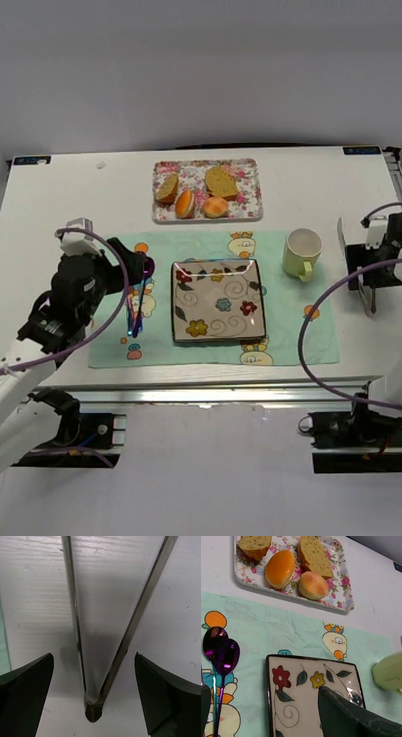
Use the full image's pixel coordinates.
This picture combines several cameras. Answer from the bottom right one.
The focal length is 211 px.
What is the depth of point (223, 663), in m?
0.31
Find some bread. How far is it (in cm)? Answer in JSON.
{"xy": [280, 568], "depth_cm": 37.9}
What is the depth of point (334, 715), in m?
0.11
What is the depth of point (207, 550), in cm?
37.1
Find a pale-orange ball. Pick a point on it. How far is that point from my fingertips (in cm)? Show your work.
Where the fingertips would meet: pixel (263, 690), depth ≈ 14.9 cm
Pale-orange ball: pixel (313, 585), depth ≈ 41.3 cm
Ahead = object depth − fingertip depth = 41.3 − 14.9 = 26.4 cm
Right of the fingertips ≈ 8.9 cm
Down from the fingertips ≈ -17.7 cm
Total distance = √(ahead² + right² + down²) = √(26.4² + 8.9² + (-17.7)²) = 33.0 cm
